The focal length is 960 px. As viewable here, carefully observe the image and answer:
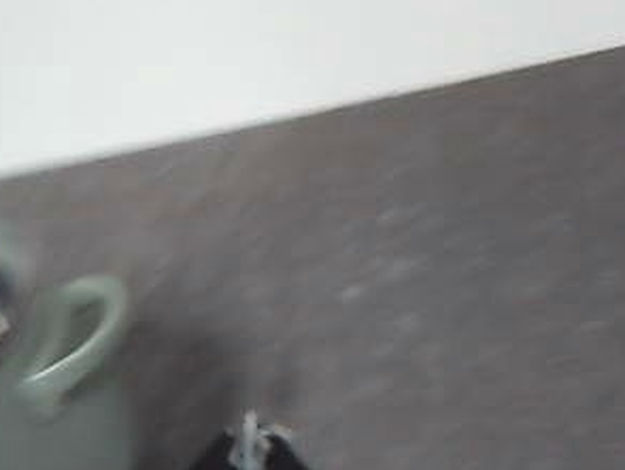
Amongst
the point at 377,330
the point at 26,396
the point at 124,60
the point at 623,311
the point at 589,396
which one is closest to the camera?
the point at 26,396

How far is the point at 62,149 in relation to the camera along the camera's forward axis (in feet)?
2.858

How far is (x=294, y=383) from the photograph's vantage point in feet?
1.734

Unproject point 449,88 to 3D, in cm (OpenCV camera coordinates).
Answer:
(11.0, -11.8, 78.2)

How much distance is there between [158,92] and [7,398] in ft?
1.579

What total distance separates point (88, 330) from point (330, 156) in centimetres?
35.7

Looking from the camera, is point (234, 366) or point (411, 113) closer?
point (234, 366)

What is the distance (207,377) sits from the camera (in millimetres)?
555

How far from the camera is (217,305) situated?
61.4 cm

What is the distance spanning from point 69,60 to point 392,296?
15.90 inches

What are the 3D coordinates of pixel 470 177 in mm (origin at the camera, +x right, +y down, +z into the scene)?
(107, -39, 657)

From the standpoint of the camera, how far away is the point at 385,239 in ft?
2.047

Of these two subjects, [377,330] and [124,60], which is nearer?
[377,330]

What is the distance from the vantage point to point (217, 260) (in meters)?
0.659

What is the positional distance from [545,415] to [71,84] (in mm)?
539

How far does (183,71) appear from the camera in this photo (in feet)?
2.659

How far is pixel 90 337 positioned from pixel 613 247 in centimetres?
30.2

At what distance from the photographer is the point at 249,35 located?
786 millimetres

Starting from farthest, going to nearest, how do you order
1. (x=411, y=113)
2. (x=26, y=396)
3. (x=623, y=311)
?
(x=411, y=113)
(x=623, y=311)
(x=26, y=396)

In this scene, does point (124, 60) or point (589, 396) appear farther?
point (124, 60)

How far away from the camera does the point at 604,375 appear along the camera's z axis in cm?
47.0

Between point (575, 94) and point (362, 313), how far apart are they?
26.3cm

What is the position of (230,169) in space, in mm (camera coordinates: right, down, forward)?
(-66, -53, 770)
